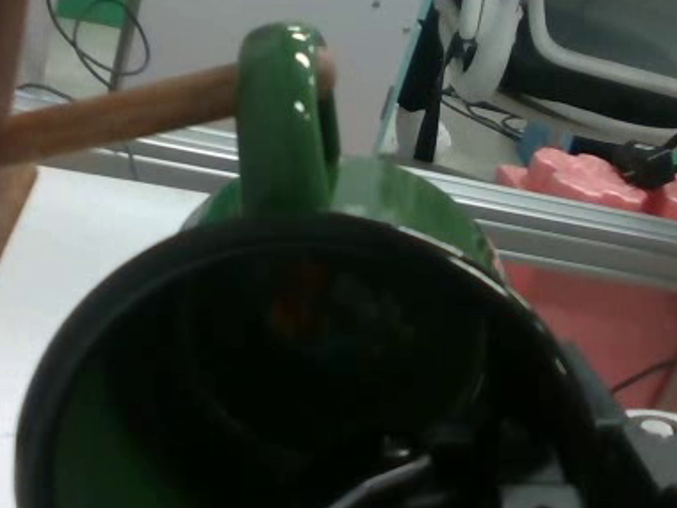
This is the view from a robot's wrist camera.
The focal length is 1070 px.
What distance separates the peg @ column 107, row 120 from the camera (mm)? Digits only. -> 182
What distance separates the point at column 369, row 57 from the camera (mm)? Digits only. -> 1215
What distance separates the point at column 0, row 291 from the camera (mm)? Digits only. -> 624
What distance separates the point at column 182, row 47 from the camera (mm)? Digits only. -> 1179
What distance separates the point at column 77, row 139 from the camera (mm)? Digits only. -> 183
